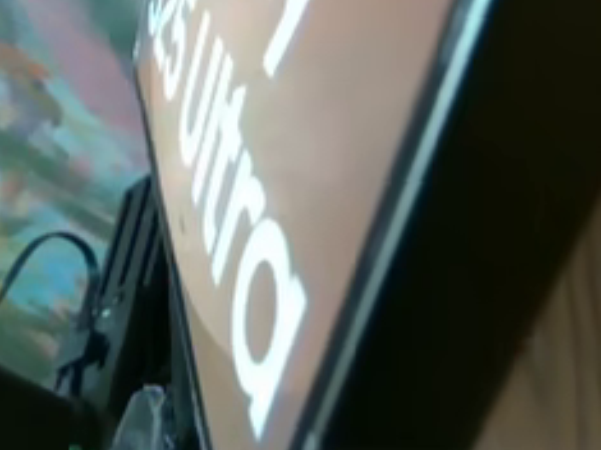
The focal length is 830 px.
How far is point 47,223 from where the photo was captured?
1199 mm

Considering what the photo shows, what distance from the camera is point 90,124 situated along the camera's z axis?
1.036 metres

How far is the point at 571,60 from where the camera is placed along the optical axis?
0.046 m

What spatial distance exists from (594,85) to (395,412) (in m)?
0.023

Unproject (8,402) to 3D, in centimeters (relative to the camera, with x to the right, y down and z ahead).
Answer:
(-12.7, 7.8, 35.5)

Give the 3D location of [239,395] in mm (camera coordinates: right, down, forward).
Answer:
(-5, 14, 72)

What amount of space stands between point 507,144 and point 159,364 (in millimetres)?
388

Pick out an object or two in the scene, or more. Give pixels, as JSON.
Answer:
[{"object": "phone", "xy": [297, 75]}]

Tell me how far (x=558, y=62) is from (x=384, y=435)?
0.025 metres

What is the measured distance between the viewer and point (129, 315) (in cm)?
42.3

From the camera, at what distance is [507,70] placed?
46 mm

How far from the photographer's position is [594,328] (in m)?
0.260

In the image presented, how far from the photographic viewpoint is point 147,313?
1.409ft

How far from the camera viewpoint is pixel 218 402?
77 millimetres
